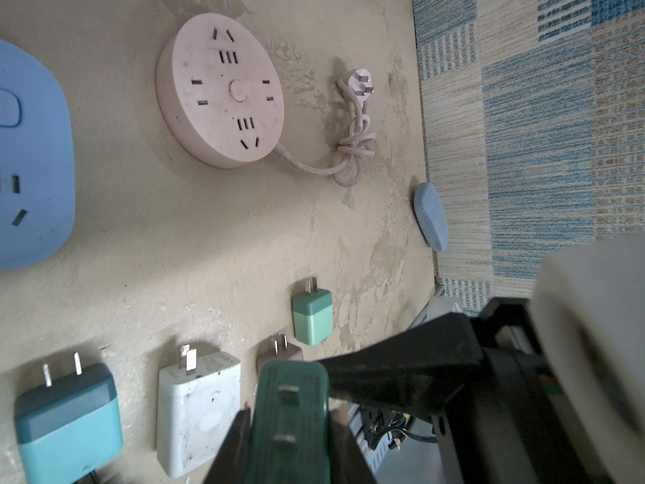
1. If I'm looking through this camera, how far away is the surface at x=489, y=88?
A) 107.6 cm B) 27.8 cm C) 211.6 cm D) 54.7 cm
D
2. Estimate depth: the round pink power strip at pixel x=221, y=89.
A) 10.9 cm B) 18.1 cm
B
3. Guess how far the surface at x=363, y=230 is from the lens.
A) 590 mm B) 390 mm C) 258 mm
B
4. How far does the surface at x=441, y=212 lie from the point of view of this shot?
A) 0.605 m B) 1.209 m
A
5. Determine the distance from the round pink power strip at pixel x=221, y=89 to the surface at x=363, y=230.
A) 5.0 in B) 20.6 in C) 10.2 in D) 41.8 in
C
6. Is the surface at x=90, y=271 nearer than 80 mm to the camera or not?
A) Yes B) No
B
